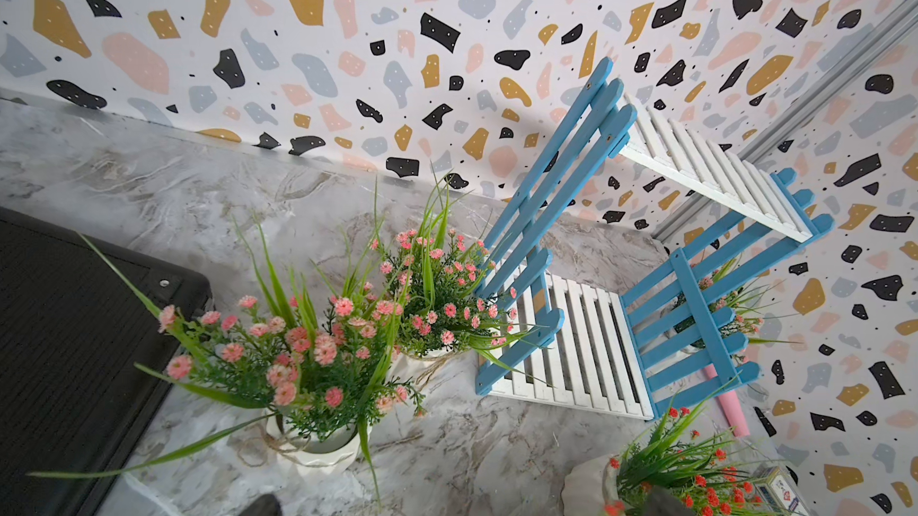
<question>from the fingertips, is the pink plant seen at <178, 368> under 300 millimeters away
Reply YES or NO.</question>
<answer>YES</answer>
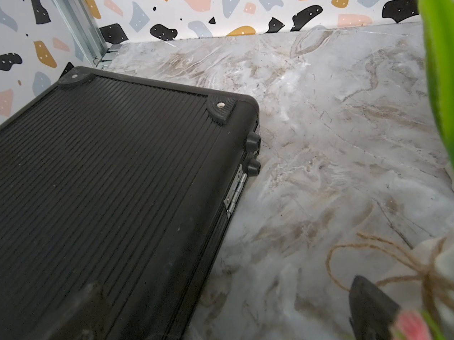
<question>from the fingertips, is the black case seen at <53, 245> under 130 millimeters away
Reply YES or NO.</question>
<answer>YES</answer>
